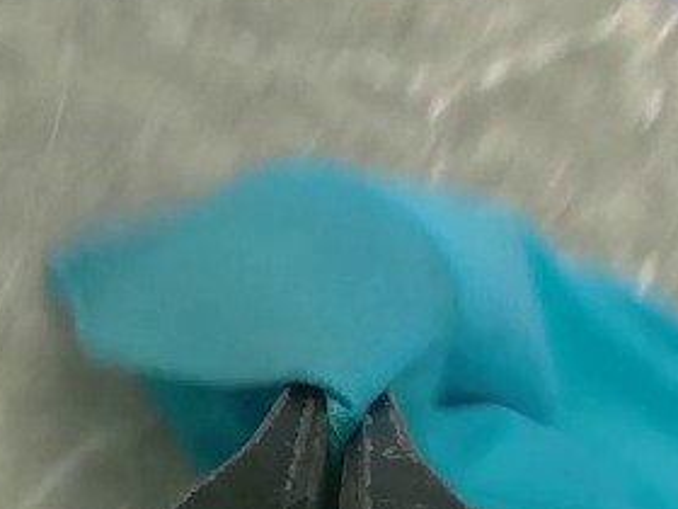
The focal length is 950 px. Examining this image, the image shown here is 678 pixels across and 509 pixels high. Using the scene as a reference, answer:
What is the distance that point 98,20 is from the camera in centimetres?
39.7

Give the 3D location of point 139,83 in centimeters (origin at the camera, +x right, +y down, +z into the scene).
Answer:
(-8.2, -7.0, 39.7)

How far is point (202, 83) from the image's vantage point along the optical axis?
16.08 inches

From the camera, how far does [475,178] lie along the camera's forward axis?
457mm

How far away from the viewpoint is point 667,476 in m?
0.42

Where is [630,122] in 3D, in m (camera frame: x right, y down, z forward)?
(0.161, -0.072, 0.515)

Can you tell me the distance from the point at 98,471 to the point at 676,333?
0.910 ft

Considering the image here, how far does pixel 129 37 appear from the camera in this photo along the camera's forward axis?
1.314ft

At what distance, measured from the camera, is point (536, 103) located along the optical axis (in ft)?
1.60

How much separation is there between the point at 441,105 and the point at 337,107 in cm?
5.7

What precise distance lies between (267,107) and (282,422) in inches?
12.35

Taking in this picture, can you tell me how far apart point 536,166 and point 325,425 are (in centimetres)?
37.9

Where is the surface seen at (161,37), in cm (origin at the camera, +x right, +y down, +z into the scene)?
(-7.5, -9.1, 40.7)

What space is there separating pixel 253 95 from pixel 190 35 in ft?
0.12

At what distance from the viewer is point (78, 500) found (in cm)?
33.9

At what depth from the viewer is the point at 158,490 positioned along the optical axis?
0.35m

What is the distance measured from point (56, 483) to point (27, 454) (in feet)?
0.05

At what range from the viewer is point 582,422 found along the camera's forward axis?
0.41 metres
